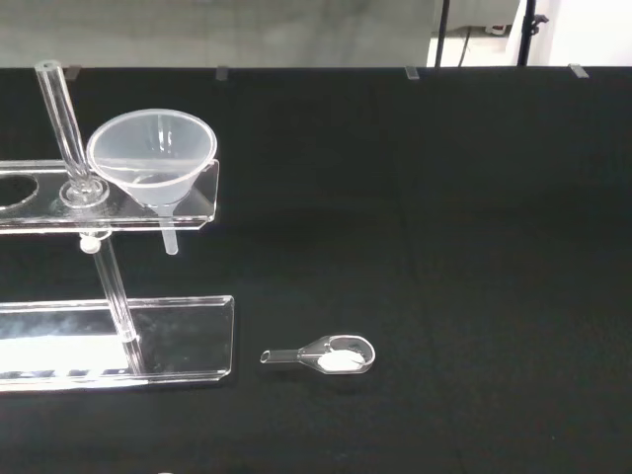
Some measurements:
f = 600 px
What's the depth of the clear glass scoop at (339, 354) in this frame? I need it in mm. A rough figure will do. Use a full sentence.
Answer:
The clear glass scoop at (339, 354) lies at roughly 567 millimetres from the camera.
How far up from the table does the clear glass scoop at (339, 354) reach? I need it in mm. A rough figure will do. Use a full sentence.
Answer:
The clear glass scoop at (339, 354) stands 16 millimetres high.
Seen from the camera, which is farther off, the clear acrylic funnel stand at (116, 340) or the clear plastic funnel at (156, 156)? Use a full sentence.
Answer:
From the camera's viewpoint, the farther of the clear acrylic funnel stand at (116, 340) and the clear plastic funnel at (156, 156) is the clear acrylic funnel stand.
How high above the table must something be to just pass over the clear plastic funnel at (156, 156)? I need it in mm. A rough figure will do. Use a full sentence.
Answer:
Measured up from the table, the highest point of the clear plastic funnel at (156, 156) is at 222 millimetres.
